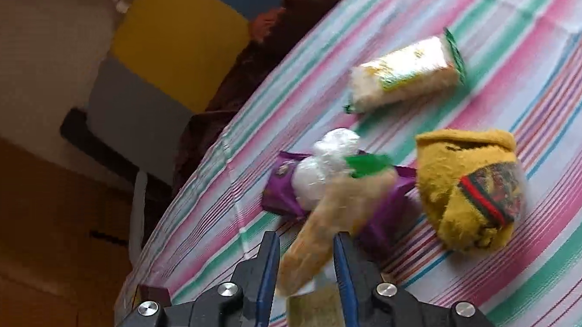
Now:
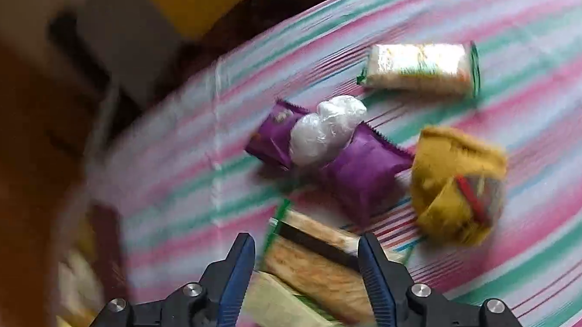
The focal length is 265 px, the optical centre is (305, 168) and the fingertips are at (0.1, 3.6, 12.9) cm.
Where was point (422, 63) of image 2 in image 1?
[400, 70]
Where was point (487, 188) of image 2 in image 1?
[497, 181]
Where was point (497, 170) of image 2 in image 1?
[504, 156]
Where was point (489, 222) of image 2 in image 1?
[509, 217]
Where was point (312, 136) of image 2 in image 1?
[312, 179]
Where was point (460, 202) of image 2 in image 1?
[471, 206]
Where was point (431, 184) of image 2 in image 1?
[438, 196]
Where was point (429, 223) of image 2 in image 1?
[446, 237]
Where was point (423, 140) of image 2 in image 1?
[420, 150]
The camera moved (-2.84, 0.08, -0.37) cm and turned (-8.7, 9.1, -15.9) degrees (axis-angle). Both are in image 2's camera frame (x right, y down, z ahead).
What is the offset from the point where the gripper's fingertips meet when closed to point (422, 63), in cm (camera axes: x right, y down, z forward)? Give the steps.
In image 1: (400, 70)
Lens distortion: too large to triangulate
Depth ≈ 19.5 cm
Right of the camera ≈ 9.8 cm
Down from the camera ≈ -8.8 cm
From the fingertips = (right, down, depth) - fingertips = (9.8, -8.8, 19.5) - (0.1, 3.6, 12.9) = (9.7, -12.4, 6.6) cm
Between the fingers? no
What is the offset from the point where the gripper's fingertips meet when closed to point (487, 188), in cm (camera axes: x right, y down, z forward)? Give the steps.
In image 1: (497, 181)
Lens distortion: too large to triangulate
Depth ≈ 11.7 cm
Right of the camera ≈ 9.7 cm
Down from the camera ≈ 1.1 cm
From the fingertips = (right, down, depth) - fingertips = (9.7, 1.1, 11.7) - (0.1, 3.6, 12.9) = (9.6, -2.5, -1.2) cm
Between the fingers? no
